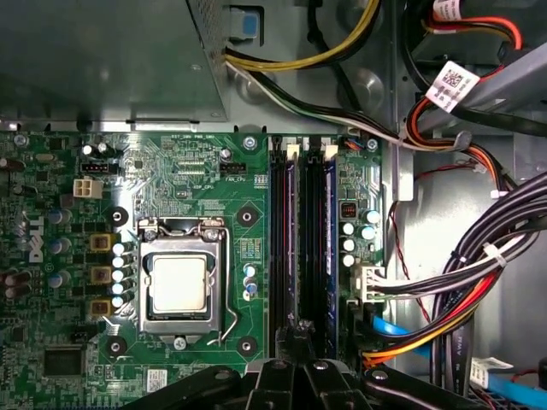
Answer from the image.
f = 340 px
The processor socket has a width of 3 centimeters.
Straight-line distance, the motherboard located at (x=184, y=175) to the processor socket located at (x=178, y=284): 6 centimeters.
